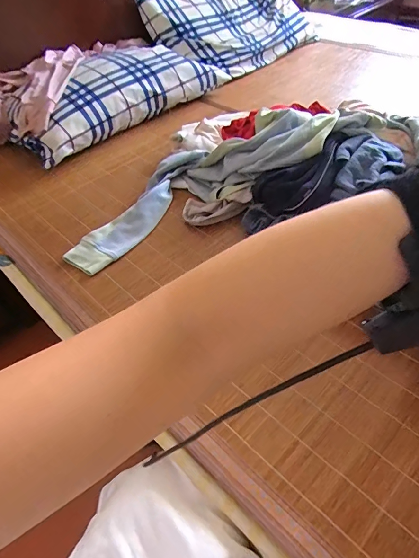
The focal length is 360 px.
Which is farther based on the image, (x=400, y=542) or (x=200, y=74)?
(x=200, y=74)

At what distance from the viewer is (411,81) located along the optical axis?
1.18 metres

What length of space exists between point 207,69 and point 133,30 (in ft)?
1.24

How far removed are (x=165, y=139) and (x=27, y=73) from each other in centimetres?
44.9

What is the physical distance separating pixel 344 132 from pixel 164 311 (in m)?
0.65

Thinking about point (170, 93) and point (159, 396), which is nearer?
point (159, 396)

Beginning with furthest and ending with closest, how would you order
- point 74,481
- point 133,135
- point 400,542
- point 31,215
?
point 133,135, point 31,215, point 400,542, point 74,481

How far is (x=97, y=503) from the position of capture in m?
0.50

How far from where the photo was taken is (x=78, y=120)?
3.077 feet

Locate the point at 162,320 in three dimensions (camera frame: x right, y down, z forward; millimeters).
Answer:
(-25, 22, 194)

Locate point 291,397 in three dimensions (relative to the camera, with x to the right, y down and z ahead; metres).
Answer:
(0.114, 0.165, 0.497)

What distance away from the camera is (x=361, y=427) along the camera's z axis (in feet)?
1.50

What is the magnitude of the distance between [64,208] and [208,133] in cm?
40.9

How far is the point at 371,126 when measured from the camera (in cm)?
70.0

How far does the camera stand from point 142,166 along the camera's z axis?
37.99 inches

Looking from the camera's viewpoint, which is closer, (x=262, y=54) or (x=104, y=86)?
(x=104, y=86)

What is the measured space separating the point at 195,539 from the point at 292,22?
1.64 metres

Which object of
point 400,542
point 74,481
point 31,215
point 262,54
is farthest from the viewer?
point 262,54

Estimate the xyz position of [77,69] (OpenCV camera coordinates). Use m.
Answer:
(-0.363, -0.581, 1.033)

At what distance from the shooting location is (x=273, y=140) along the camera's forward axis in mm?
741

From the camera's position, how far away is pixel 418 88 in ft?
3.82

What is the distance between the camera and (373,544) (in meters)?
0.38

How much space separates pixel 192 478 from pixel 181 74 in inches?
42.71
